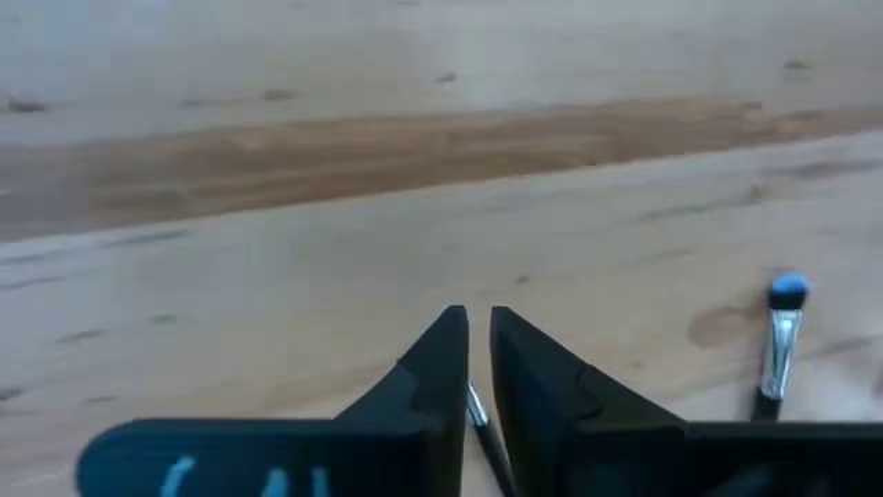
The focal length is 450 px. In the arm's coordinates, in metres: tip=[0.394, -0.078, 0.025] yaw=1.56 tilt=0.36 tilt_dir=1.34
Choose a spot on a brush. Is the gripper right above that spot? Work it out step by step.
Brush: at (789, 287)
Spot straight below the gripper: (459, 295)
Gap right in the picture ≈ 0.122 m
Gap up in the picture ≈ -0.015 m
Picture right, in the arm's axes = (cos(yaw), sin(yaw)) = (cos(1.56), sin(1.56)) = (0.011, 1.000)
Picture up, in the arm's axes = (-sin(yaw), cos(yaw)) = (-1.000, 0.011)
Move = gap right × picture right + gap up × picture up = 0.122 × (0.011, 1.000) + (-0.015) × (-1.000, 0.011) = (0.016, 0.122) m
New position = tip + move = (0.394, -0.078) + (0.016, 0.122) = (0.410, 0.044) m
Length of the move = √(0.016² + 0.122²) = 0.123 m
Lined up (within 0.02 m)? 0.123 ≥ 0.02, so no
